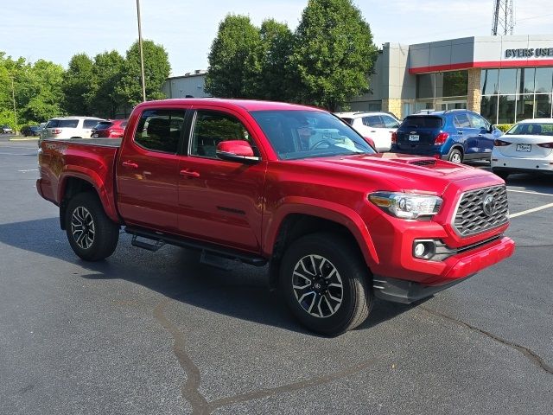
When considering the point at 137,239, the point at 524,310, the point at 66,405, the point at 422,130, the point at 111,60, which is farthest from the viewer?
the point at 111,60

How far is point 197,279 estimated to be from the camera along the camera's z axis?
5992 mm

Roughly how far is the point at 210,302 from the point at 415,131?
37.8 feet

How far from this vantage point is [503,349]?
4.07m

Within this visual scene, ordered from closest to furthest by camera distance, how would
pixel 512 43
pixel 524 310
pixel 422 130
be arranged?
pixel 524 310, pixel 422 130, pixel 512 43

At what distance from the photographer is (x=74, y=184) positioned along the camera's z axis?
22.2 ft

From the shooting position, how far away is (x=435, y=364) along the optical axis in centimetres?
386

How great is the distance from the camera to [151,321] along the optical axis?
15.5 feet

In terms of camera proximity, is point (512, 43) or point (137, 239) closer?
point (137, 239)

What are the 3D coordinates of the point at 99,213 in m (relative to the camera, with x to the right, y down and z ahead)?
(-2.08, 0.07, 6.37)

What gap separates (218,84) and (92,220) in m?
36.5

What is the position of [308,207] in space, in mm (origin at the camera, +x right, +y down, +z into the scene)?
(254, -3, 4250)

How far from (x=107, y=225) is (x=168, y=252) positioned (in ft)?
3.69

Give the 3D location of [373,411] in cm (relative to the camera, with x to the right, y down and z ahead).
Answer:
(58, 122, 325)

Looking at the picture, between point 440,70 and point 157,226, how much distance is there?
32719mm

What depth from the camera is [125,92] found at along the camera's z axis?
49.6m

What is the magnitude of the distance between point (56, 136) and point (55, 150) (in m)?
19.7

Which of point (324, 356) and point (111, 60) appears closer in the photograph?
point (324, 356)

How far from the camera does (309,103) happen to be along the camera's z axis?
3378 cm

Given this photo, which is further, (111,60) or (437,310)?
(111,60)

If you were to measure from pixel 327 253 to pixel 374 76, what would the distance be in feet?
114

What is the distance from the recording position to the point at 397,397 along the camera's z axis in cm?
341

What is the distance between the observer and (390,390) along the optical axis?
11.5 feet
